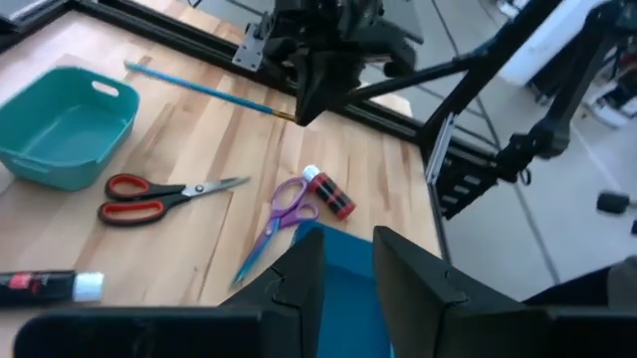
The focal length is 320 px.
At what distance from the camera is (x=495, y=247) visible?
196.5 cm

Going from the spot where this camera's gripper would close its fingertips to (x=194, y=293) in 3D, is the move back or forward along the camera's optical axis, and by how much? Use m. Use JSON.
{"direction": "forward", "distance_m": 0.250}

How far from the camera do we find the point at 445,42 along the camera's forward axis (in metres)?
3.425

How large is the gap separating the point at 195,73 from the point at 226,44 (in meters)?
0.108

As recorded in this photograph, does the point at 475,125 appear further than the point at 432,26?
No

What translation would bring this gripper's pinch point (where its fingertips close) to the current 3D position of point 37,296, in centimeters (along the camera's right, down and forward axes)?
(-25.9, 8.2, 17.1)

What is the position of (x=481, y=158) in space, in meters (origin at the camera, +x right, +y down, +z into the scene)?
(0.393, -0.058, 0.789)

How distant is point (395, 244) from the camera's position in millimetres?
89

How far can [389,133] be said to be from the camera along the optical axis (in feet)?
2.370

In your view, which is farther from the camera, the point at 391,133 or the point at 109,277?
the point at 391,133

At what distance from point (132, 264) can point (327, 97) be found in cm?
28.1

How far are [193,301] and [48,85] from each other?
318mm

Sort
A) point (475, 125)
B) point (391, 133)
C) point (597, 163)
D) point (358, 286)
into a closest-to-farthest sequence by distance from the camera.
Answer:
point (358, 286) < point (391, 133) < point (475, 125) < point (597, 163)

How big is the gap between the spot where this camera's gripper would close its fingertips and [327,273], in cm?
34.9

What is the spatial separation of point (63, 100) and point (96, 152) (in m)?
0.083

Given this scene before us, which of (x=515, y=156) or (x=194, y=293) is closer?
(x=194, y=293)

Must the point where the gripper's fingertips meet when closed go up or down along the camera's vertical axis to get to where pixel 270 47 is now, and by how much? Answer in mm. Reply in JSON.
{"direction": "up", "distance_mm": 185}

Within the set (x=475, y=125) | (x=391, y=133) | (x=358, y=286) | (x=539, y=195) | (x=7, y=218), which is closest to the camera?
(x=7, y=218)

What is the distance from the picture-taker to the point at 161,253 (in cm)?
37.1

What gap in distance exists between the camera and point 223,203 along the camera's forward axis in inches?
17.50

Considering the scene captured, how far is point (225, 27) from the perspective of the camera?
2.336ft

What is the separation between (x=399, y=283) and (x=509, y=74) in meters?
4.351

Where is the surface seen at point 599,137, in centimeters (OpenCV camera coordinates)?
(353.3, -56.6, 404.8)

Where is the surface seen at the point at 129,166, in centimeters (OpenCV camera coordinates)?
(-25.2, -2.1, 42.1)

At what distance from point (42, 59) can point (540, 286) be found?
2.377 metres

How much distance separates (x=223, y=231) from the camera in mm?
419

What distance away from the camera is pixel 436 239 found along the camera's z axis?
57.3cm
